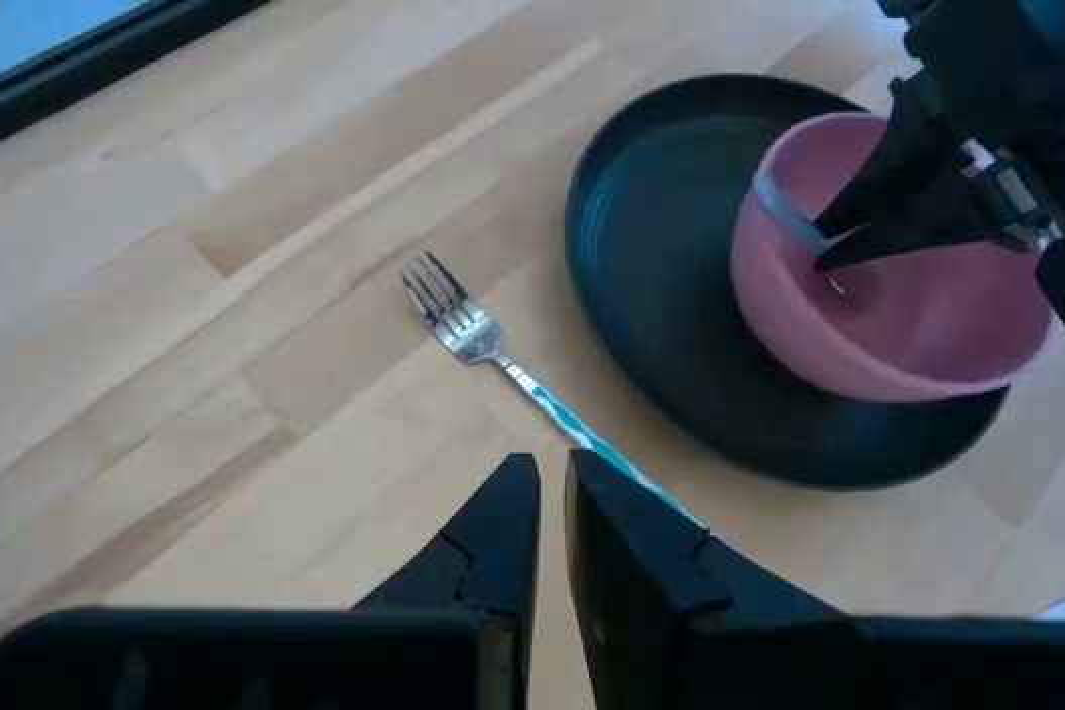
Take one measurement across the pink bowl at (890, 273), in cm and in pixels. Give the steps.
True span: about 13.7 cm
Edges: (756, 175), (1000, 386)
Span in the image = sqrt((1000 - 756)^2 + (386 - 175)^2) = 323 px
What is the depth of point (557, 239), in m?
0.373
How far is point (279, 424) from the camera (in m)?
0.316
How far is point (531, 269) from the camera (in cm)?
36.4
